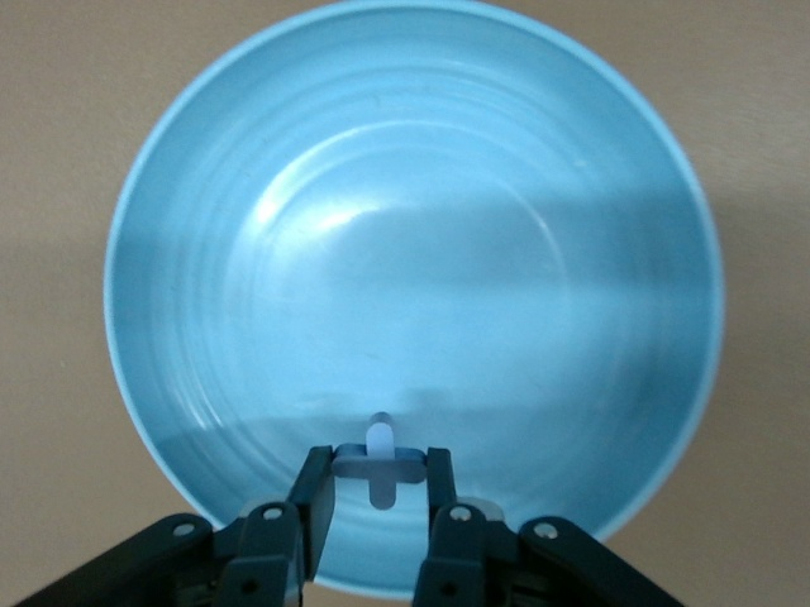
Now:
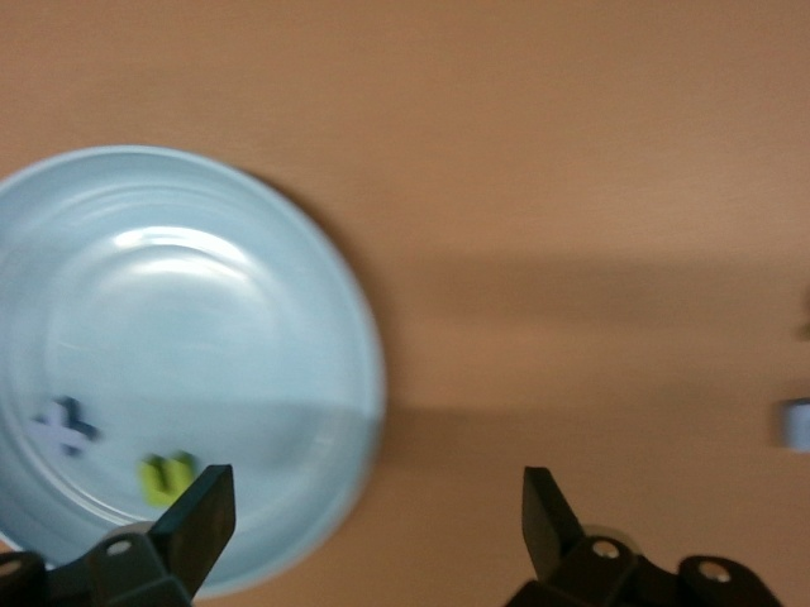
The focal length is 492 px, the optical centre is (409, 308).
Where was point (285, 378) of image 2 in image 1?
[556, 313]
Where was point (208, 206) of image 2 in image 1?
[452, 89]
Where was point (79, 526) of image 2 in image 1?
hidden
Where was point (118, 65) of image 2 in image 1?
out of view
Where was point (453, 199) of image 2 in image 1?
[781, 44]
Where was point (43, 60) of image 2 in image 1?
out of view
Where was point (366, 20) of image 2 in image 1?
out of view
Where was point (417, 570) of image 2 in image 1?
[717, 543]
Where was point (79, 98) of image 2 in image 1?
out of view
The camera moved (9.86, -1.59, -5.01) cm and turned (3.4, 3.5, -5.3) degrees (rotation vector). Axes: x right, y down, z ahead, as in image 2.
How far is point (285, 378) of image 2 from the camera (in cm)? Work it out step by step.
In image 1: (556, 313)
Lens distortion: small
Corrected for the turn = (556, 313) rotated by (-3.4, -3.5, 5.3) degrees = (522, 354)
Shift in x = 522 - 285 = 237 px
Pixels from centre = 522 - 409 = 113 px
Depth = (focal length · move right - pixels from centre · move ahead) / shift = (492 · 9.86 - 113 · (-5.01)) / 237 = (4851.12 - (-566.13)) / 237 = 5417.25 / 237 = 22.9 cm
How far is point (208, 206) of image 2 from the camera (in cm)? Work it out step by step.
In image 1: (452, 89)
Lens distortion: small
Corrected for the turn = (452, 89) rotated by (-3.4, -3.5, 5.3) degrees = (439, 127)
Shift in x = 439 - 208 = 231 px
Pixels from centre = 439 - 409 = 30 px
Depth = (focal length · move right - pixels from centre · move ahead) / shift = (492 · 9.86 - 30 · (-5.01)) / 231 = (4851.12 - (-150.3)) / 231 = 5001.42 / 231 = 21.7 cm
